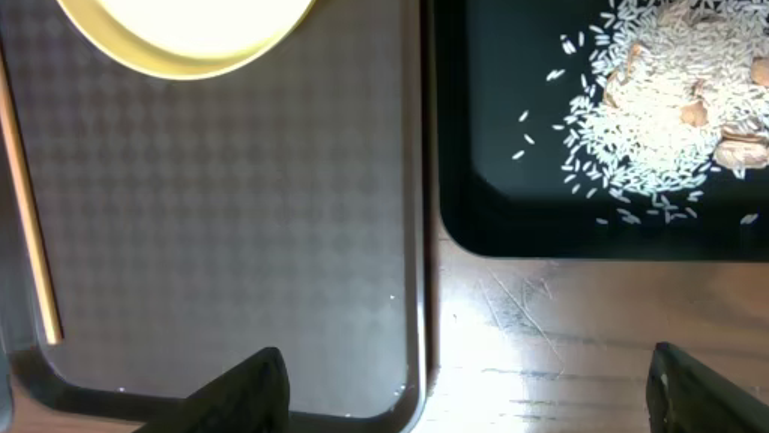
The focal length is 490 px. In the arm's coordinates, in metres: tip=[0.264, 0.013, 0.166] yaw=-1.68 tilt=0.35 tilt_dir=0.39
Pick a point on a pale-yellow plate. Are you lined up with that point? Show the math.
Pale-yellow plate: at (183, 6)
Spot straight below the gripper: (512, 240)
Offset right in the picture ≈ -0.191 m
Offset up in the picture ≈ 0.126 m
Picture right, in the arm's axes = (cos(yaw), sin(yaw)) = (cos(-1.68), sin(-1.68)) = (-0.109, -0.994)
Picture up, in the arm's axes = (-sin(yaw), cos(yaw)) = (0.994, -0.109)
Move = offset right × picture right + offset up × picture up = -0.191 × (-0.109, -0.994) + 0.126 × (0.994, -0.109) = (0.146, 0.176) m
New position = tip + move = (0.264, 0.013) + (0.146, 0.176) = (0.410, 0.189) m
Length of the move = √(0.146² + 0.176²) = 0.229 m
Lined up (within 0.02 m)? 0.229 ≥ 0.02, so no
